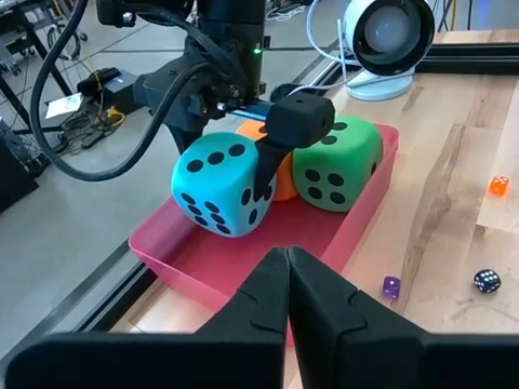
Input: To pass between the green die located at (334, 165) and the teal die located at (212, 184) without going around either, which side of the green die located at (334, 165) should the fingers skim past, left or right?
Output: left
Input: If objects are stored in an array ordered by image column, with index 0 at the left, which gets the last index: the green die located at (334, 165) or the teal die located at (212, 184)?
Output: the green die
